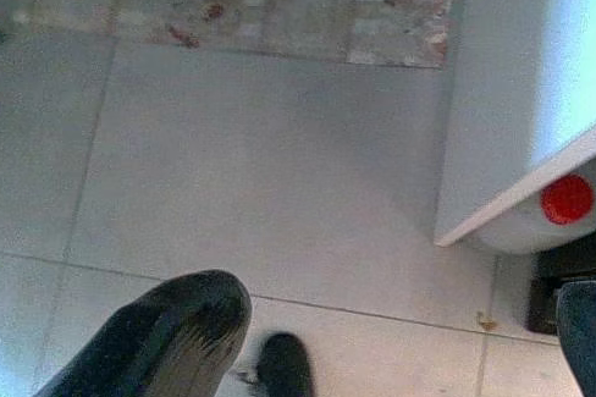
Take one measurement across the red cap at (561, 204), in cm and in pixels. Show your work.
Real size ≈ 4.9 cm
Opposite edges: (544, 214), (591, 187)
Apparent size = √((591 − 544)² + (214 − 187)²) = 54 px
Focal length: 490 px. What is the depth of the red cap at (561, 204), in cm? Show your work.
Depth = focal length × real size / apparent size = 490 × 4.9 / 54 = 44.5 cm
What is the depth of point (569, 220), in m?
0.438
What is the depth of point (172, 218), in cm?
66.4
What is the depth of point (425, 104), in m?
0.672
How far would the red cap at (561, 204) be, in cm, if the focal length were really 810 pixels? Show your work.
Depth = focal length × real size / apparent size = 810 × 4.9 / 54 = 73.5 cm
